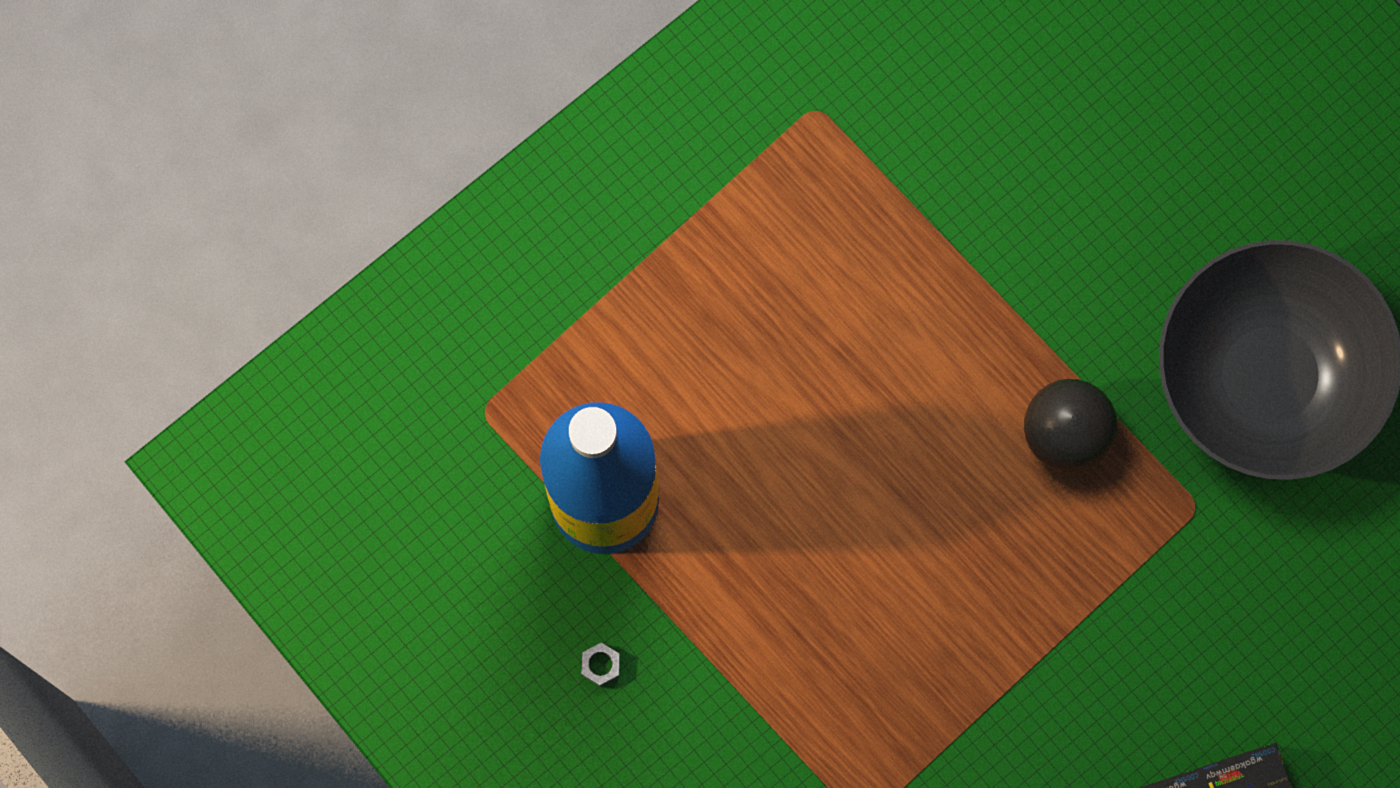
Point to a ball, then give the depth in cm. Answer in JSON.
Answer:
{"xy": [1070, 425], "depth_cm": 308.8}

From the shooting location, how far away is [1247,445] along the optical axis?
3136 millimetres

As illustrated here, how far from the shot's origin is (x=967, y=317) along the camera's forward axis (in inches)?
124.67

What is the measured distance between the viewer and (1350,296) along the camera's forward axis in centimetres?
313.1

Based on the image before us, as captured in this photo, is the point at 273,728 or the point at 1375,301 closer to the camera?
the point at 1375,301

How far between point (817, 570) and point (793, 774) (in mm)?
144

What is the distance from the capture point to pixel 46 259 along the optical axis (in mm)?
3888

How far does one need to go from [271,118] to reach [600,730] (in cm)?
96.9

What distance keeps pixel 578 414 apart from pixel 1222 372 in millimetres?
540

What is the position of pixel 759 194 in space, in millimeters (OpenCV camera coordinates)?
(42, -141, 3183)

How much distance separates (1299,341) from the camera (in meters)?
3.160

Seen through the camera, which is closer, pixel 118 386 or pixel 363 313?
pixel 363 313

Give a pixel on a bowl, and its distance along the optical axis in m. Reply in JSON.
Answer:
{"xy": [1280, 359], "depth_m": 3.157}

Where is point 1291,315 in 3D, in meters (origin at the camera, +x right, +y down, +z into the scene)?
(0.417, -0.055, 3.160)

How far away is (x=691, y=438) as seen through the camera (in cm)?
315.3

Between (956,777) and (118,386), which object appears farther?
(118,386)

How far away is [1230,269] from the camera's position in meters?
3.130

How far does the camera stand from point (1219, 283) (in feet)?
10.290

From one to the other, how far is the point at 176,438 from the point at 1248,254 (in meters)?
0.761
